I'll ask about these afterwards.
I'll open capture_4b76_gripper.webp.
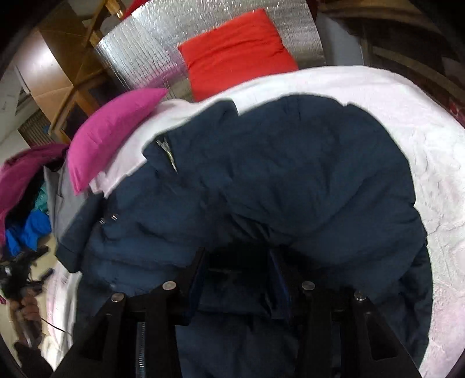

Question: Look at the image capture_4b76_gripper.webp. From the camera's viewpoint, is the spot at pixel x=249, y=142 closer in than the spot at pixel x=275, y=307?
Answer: No.

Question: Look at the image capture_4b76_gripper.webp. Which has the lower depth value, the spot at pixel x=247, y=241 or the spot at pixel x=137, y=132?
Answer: The spot at pixel x=247, y=241.

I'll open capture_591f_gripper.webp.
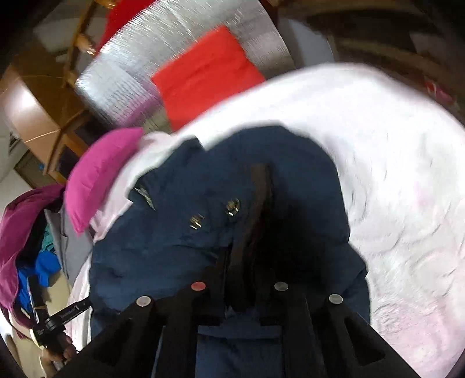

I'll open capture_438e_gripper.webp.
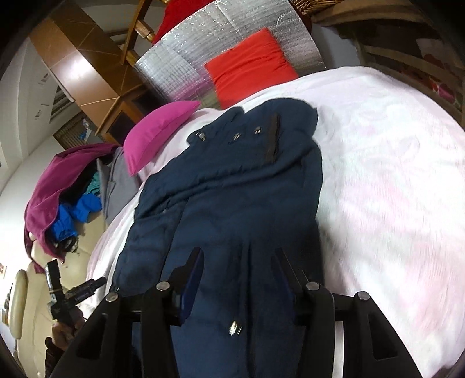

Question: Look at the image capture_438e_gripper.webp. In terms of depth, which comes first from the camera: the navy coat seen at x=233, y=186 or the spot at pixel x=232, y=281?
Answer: The spot at pixel x=232, y=281.

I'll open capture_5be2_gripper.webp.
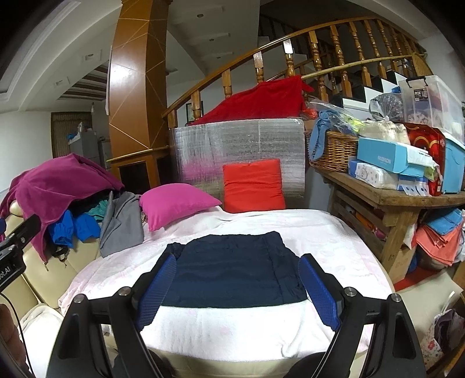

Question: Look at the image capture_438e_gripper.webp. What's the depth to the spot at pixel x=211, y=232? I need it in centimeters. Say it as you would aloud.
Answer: Twenty-three centimetres.

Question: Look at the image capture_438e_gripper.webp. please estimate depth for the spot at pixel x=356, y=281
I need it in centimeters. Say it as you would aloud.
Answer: Twelve centimetres.

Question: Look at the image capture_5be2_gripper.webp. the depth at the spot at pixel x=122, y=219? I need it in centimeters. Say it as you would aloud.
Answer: Eighty-six centimetres.

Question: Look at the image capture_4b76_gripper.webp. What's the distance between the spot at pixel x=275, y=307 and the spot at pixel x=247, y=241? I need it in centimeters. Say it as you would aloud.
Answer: Five centimetres.

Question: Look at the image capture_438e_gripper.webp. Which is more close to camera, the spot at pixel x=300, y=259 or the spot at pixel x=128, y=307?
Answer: The spot at pixel x=128, y=307.

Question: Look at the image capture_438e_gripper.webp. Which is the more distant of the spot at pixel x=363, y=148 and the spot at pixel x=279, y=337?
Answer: The spot at pixel x=363, y=148.

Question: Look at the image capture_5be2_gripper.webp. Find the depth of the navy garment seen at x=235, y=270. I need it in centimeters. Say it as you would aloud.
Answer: Fifty centimetres.

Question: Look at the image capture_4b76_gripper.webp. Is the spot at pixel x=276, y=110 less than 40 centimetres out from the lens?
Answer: Yes.

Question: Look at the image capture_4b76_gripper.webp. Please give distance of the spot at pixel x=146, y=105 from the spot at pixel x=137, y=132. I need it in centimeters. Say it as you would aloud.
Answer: Nine centimetres.

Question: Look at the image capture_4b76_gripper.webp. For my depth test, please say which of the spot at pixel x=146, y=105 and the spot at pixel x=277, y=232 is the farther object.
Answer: The spot at pixel x=146, y=105.

